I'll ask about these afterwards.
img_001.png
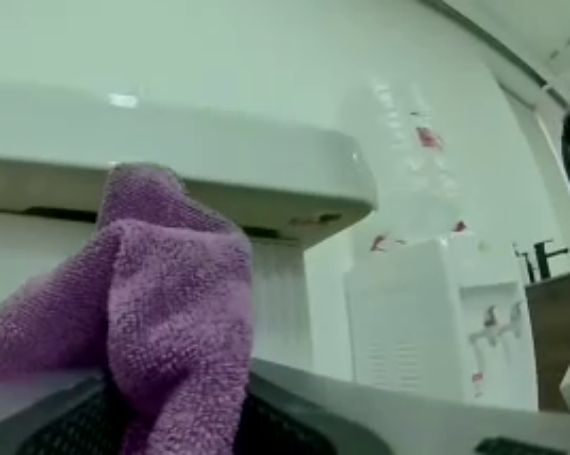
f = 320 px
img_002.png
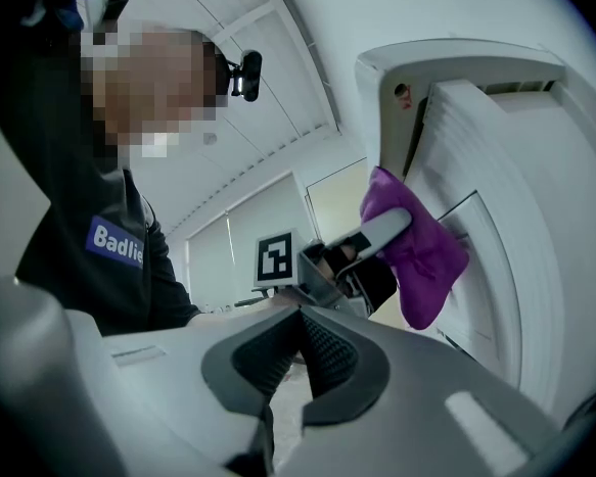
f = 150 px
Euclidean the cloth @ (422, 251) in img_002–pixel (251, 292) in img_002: 287.2 cm.
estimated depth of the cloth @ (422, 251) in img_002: 13.3 cm.
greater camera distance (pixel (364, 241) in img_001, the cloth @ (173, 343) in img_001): Pixel (364, 241) in img_001.
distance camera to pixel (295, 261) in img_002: 15.7 cm.
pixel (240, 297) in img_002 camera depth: 273.8 cm.
